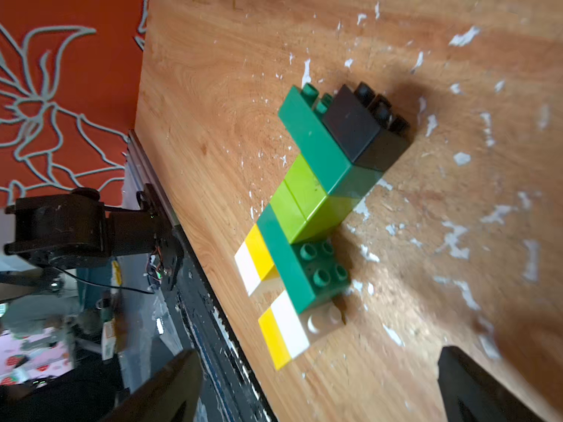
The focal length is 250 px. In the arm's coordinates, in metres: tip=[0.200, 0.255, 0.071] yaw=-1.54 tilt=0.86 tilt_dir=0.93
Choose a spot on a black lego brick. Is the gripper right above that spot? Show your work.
Black lego brick: at (367, 131)
Where the gripper would land: (390, 321)
Offset right in the image ≈ 0.006 m, after correcting for the viewing angle (in raw pixels, the point is left of the landing spot)
Offset up in the image ≈ 0.087 m
Image right, in the arm's axes = (cos(yaw), sin(yaw)) = (cos(-1.54), sin(-1.54)) = (0.031, -1.000)
Image up, in the arm's axes = (-sin(yaw), cos(yaw)) = (1.000, 0.031)
Move = offset right · image right + offset up · image up = 0.006 · (0.031, -1.000) + 0.087 · (1.000, 0.031) = (0.087, -0.003) m
New position = tip + move = (0.200, 0.255) + (0.087, -0.003) = (0.287, 0.252) m
Length of the move = √(0.087² + (-0.003)²) = 0.087 m
Lined up (within 0.02 m)? 0.087 ≥ 0.02, so no
